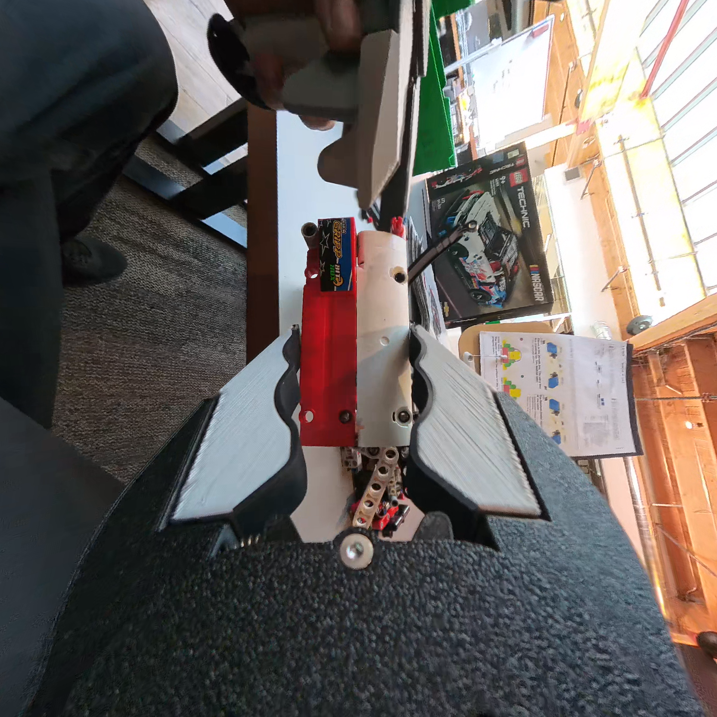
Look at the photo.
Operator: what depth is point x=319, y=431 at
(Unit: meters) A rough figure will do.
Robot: 0.13 meters
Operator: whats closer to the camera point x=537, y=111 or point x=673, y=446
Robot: point x=537, y=111
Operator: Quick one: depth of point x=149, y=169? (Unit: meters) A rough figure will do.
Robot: 0.82 meters
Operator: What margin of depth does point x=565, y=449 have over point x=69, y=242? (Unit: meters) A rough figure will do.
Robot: 0.10 meters
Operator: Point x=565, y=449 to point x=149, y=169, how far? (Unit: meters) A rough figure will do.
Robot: 1.27 meters
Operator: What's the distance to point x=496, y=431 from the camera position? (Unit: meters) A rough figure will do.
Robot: 0.08 meters
